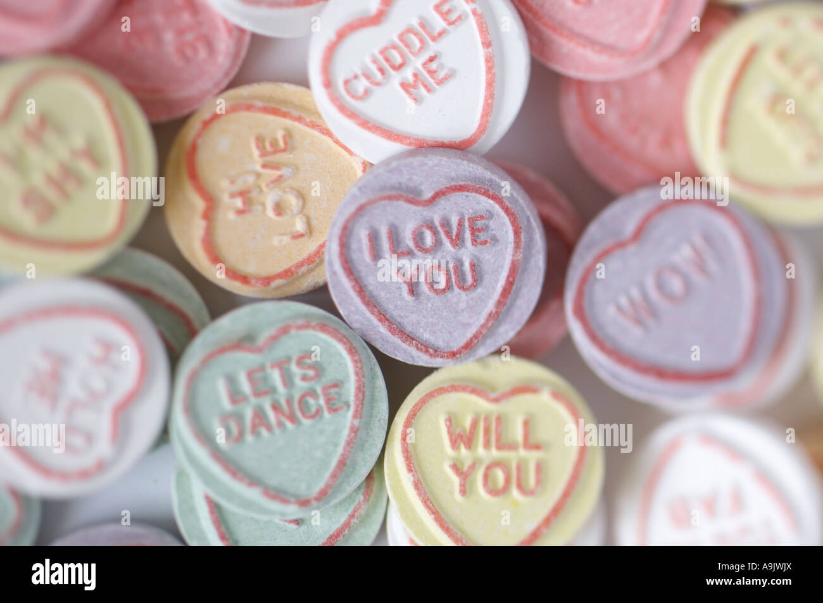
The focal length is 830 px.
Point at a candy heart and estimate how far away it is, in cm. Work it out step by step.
Location: (235, 199)
Opposite edges: (247, 104), (271, 285)
Apparent size = sqrt((271 - 247)^2 + (285 - 104)^2) = 183 px
Physical size: about 1.6 cm
Distance from the camera = focal length * physical size / apparent size = 830 * 1.6 / 183 = 7.3 cm
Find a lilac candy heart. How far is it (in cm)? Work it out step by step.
Location: (436, 257)
Opposite edges: (326, 252), (545, 262)
Apparent size = sqrt((545 - 326)^2 + (262 - 252)^2) = 219 px
Physical size: about 1.9 cm
Distance from the camera = focal length * physical size / apparent size = 830 * 1.9 / 219 = 7.2 cm
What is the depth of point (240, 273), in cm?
7.3
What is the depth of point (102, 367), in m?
0.066
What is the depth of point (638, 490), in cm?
7.3
